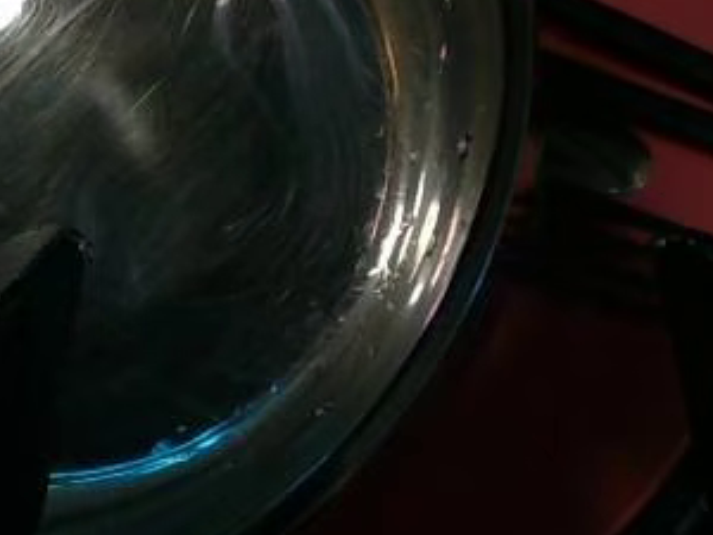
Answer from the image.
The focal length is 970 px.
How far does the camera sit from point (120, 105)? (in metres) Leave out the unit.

0.170

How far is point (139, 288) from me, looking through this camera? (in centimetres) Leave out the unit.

16.2

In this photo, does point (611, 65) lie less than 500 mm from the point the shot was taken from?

Yep.

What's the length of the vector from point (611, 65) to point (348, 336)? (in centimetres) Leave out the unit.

9.6

